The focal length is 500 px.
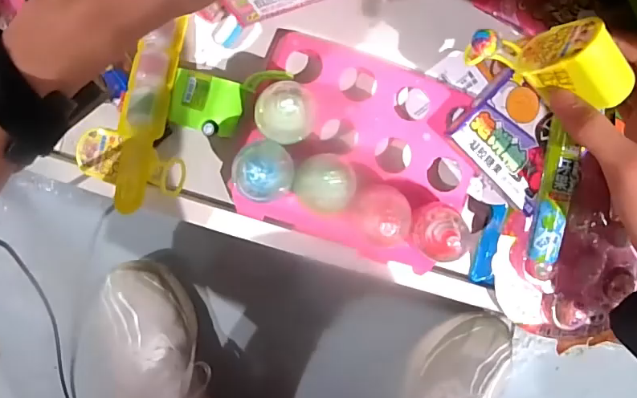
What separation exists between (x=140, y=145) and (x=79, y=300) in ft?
0.882

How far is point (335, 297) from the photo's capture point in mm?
551

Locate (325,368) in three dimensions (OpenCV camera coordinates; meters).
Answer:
(0.006, 0.192, 0.542)

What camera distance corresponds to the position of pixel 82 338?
521mm

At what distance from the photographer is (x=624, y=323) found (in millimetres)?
285

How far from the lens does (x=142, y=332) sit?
0.450 m

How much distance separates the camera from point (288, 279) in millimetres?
543

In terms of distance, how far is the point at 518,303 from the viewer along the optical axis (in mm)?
387

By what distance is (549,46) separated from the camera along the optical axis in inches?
9.39

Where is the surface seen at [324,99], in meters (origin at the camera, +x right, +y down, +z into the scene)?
(0.003, -0.073, 0.360)

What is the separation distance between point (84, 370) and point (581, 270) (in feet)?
1.794

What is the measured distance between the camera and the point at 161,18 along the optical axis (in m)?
0.197

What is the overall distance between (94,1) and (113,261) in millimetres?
385

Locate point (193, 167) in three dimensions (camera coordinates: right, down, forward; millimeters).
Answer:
(-99, -26, 386)

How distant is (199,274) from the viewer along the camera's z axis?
1.711 feet
